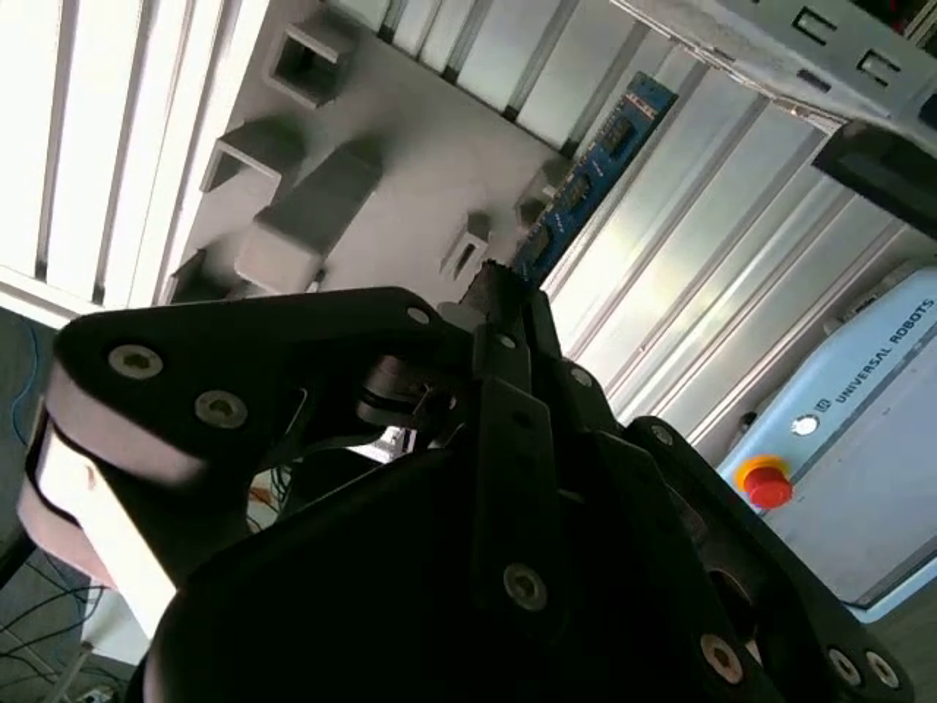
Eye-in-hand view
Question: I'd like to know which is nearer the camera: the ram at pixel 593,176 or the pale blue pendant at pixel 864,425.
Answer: the ram

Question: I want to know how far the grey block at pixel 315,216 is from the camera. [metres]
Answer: about 0.255 m

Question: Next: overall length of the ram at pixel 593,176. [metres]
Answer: about 0.058 m

